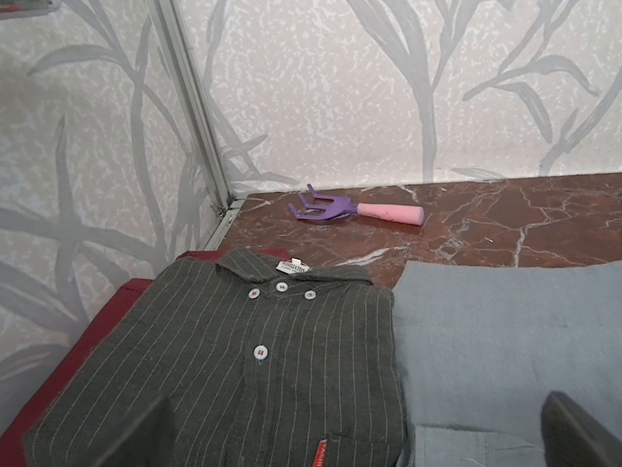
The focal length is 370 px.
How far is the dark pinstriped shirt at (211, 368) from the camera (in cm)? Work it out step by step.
True span ≈ 24.3 cm
Edge pixels: (92, 352), (400, 395)
Span in pixels = √((400 − 92)² + (395 − 352)²) = 311 px
Distance from the camera = focal length × true span / span in pixels = 370 × 24.3 / 311 = 28.9 cm
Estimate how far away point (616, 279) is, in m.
0.428
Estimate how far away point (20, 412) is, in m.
0.343
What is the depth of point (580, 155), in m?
0.652
